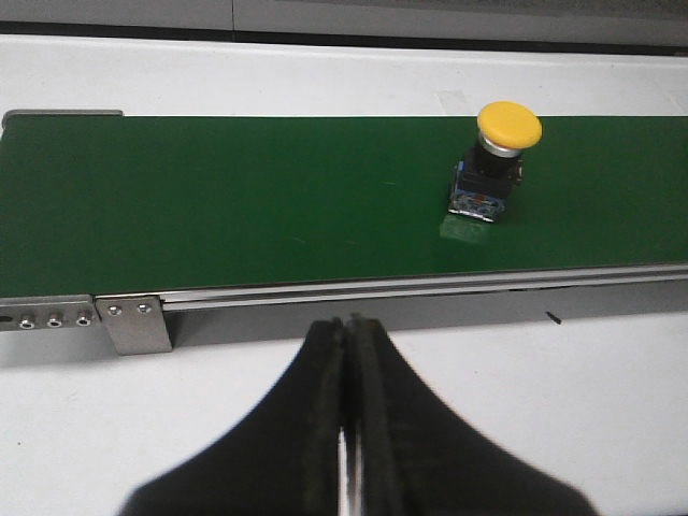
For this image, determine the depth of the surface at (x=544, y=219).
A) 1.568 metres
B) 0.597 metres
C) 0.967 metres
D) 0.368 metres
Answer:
D) 0.368 metres
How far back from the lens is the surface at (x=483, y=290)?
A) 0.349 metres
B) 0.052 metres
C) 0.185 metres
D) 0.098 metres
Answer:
A) 0.349 metres
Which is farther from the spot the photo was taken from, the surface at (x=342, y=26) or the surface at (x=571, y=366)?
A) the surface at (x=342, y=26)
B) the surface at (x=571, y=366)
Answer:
A) the surface at (x=342, y=26)
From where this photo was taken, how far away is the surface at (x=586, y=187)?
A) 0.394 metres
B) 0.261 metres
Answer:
A) 0.394 metres
